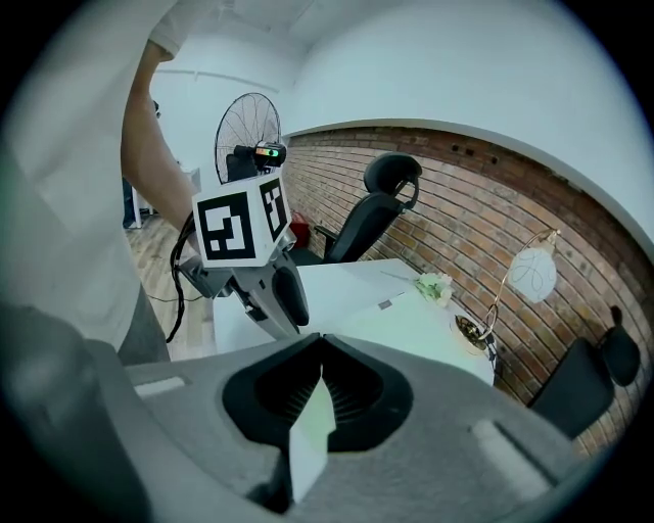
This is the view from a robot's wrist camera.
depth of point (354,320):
332 millimetres.
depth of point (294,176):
1855 millimetres.
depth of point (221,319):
235 millimetres.
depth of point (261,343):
226 millimetres.
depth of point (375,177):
432 millimetres.
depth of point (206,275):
130 millimetres.
